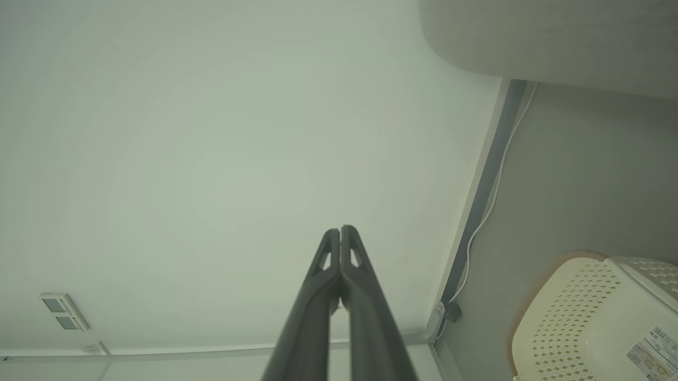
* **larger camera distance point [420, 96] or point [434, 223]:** point [434, 223]
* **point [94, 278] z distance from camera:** 73 cm
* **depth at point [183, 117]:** 56 cm
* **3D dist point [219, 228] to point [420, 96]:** 61 cm
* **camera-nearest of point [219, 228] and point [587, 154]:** point [587, 154]
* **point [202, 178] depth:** 64 cm
